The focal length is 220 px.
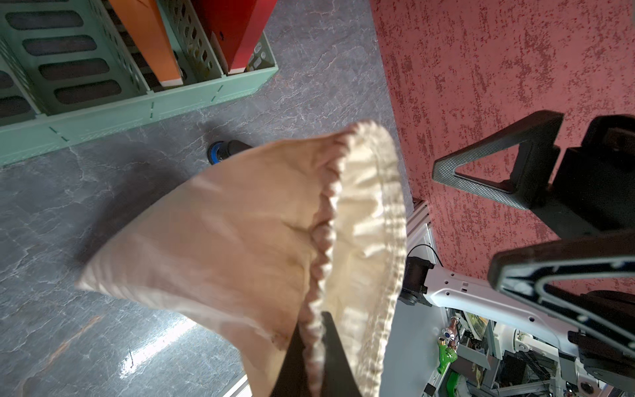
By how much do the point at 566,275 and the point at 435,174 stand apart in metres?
0.099

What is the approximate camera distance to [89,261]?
250 millimetres

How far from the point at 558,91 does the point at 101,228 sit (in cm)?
79.3

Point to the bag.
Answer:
(224,240)

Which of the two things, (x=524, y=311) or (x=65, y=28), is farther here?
(x=524, y=311)

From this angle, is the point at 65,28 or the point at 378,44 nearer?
the point at 65,28

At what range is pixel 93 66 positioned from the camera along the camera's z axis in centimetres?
25.9

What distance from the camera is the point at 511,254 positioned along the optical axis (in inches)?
3.34

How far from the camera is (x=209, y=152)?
0.333m

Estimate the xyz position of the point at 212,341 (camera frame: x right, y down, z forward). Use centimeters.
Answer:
(-15.5, 20.4, 33.6)

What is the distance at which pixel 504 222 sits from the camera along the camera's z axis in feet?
1.978

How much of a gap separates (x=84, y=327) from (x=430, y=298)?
49.6 centimetres

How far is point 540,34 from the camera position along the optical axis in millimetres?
432

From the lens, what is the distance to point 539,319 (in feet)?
0.993

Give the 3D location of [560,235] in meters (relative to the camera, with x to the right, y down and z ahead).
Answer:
(0.163, 0.024, 0.148)

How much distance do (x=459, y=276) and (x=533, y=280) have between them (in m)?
0.367

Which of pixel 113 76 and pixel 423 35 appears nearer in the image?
pixel 113 76

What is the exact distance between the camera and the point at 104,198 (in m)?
0.265
